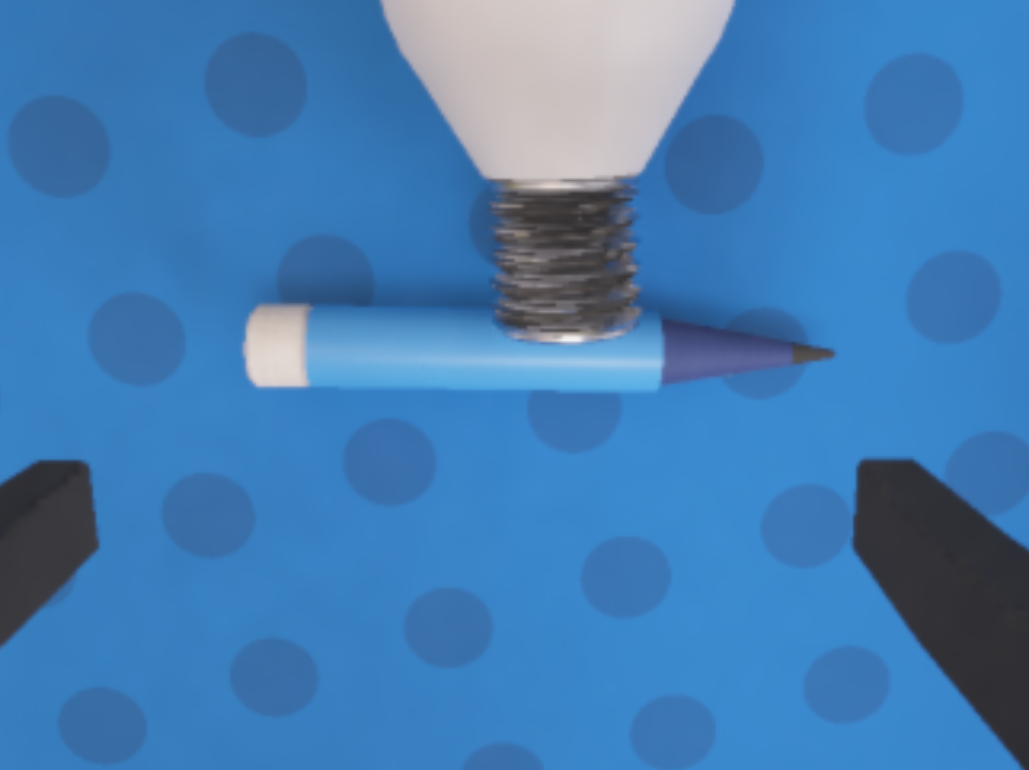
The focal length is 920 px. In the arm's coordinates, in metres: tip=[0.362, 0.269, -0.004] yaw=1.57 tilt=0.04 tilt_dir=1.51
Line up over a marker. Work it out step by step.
Marker: pixel (490, 359)
Where the gripper would land: (479, 388)
Gap right in the picture: about 0.002 m
Gap up in the picture: about 0.007 m
Picture right, in the arm's axes = (cos(yaw), sin(yaw)) = (cos(1.57), sin(1.57)) = (0.001, 1.000)
Picture up, in the arm's axes = (-sin(yaw), cos(yaw)) = (-1.000, 0.001)
Move = gap right * picture right + gap up * picture up = 0.002 * (0.001, 1.000) + 0.007 * (-1.000, 0.001) = (-0.007, 0.002) m
Target = tip + move = (0.362, 0.269) + (-0.007, 0.002) = (0.355, 0.271) m
Length of the move = sqrt((-0.007)^2 + 0.002^2) = 0.007 m
Lined up before the move (within 0.02 m)? 0.007 < 0.02, so yes
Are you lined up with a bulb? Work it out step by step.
Bulb: pixel (560, 11)
Where the gripper would land: (479, 388)
Gap right in the picture: about 0.013 m
Gap up in the picture: about 0.065 m
Picture right, in the arm's axes = (cos(yaw), sin(yaw)) = (cos(1.57), sin(1.57)) = (0.001, 1.000)
Picture up, in the arm's axes = (-sin(yaw), cos(yaw)) = (-1.000, 0.001)
Move = gap right * picture right + gap up * picture up = 0.013 * (0.001, 1.000) + 0.065 * (-1.000, 0.001) = (-0.065, 0.013) m
Target = tip + move = (0.362, 0.269) + (-0.065, 0.013) = (0.297, 0.282) m
Length of the move = sqrt((-0.065)^2 + 0.013^2) = 0.066 m
Lined up (within 0.02 m)? 0.066 >= 0.02, so no
